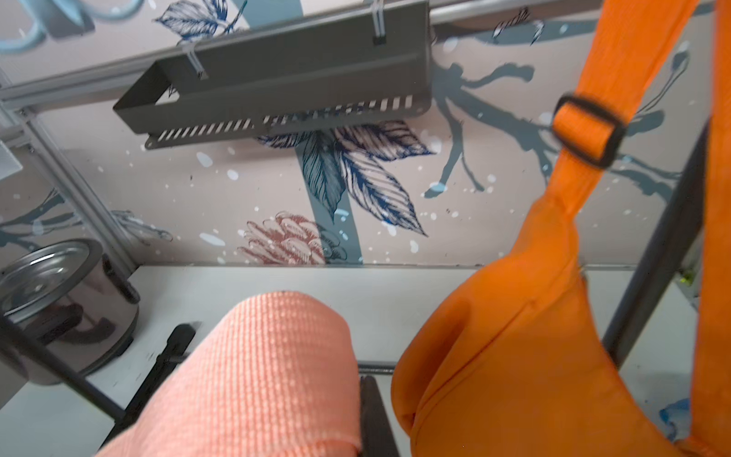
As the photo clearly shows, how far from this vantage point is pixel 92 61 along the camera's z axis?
516 millimetres

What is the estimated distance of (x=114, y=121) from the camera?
586 mm

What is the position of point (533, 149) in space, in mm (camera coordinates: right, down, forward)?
(260, -115, 486)

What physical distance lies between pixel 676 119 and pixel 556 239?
453 millimetres

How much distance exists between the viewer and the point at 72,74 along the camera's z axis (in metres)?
0.499

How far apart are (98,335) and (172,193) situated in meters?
0.290

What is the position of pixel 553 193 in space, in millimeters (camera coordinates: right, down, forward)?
(87, -15, 146)

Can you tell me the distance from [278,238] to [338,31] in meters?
0.434

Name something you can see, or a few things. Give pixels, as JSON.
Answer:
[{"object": "hooks", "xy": [60, 10]}]

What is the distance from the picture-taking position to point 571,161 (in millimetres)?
135

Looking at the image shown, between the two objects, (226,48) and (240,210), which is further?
(240,210)

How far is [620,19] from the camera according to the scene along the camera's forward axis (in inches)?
4.10

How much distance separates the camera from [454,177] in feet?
1.763

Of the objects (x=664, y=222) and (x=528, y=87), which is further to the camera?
(x=528, y=87)

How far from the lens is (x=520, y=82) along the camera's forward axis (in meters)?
0.434

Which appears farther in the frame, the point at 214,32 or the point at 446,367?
the point at 214,32

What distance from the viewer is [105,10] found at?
468 millimetres

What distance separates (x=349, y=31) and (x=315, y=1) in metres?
0.091
